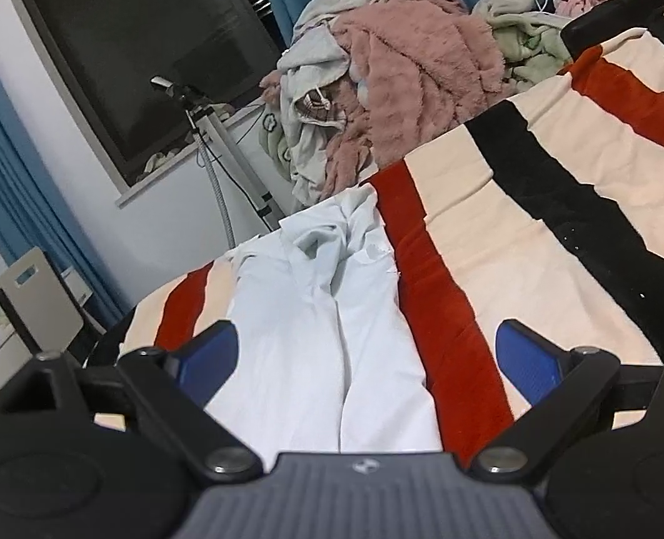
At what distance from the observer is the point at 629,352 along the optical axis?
0.870 ft

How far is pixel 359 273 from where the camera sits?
0.544 metres

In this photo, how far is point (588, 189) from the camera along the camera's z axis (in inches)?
17.27

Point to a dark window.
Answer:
[129, 15]

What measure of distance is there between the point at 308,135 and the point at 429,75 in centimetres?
41.8

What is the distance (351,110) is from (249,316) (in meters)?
0.907

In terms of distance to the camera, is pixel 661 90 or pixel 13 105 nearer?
pixel 661 90

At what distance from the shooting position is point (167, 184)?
204.0 centimetres

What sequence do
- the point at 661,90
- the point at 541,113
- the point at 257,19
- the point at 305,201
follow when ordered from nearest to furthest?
1. the point at 661,90
2. the point at 541,113
3. the point at 305,201
4. the point at 257,19

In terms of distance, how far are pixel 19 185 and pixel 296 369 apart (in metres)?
2.188

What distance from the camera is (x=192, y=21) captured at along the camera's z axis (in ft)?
5.854

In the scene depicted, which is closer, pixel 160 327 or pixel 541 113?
pixel 541 113

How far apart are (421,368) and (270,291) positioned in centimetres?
28.5

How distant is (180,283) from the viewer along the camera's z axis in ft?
2.863

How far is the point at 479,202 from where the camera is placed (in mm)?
552

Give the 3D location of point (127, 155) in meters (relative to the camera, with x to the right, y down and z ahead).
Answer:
(-0.996, -0.523, 2.041)

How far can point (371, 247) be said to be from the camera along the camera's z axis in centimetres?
57.7

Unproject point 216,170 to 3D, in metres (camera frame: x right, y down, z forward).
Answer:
(-0.464, -0.383, 1.771)
